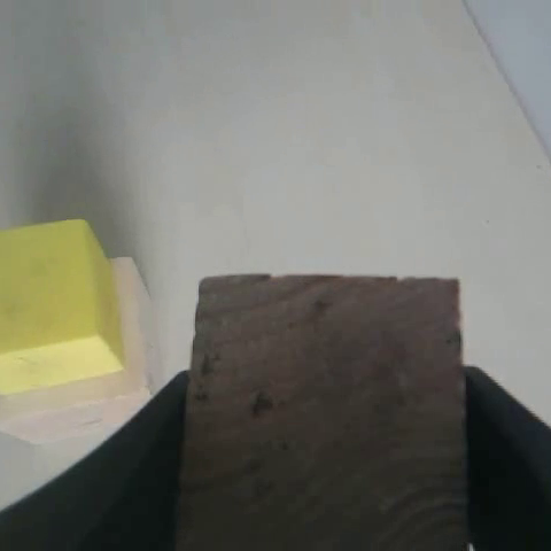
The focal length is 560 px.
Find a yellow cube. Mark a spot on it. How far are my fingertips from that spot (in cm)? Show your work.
Where the fingertips would meet: pixel (329, 413), depth ≈ 12.0 cm
Yellow cube: pixel (39, 326), depth ≈ 24.7 cm
Ahead = object depth − fingertip depth = 24.7 − 12.0 = 12.7 cm
Right of the fingertips ≈ -12.4 cm
Down from the fingertips ≈ -0.2 cm
Straight-line distance = √(ahead² + right² + down²) = √(12.7² + (-12.4)² + (-0.2)²) = 17.8 cm
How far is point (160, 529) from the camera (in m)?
0.082
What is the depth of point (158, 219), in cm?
43.1
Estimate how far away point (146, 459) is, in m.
0.079
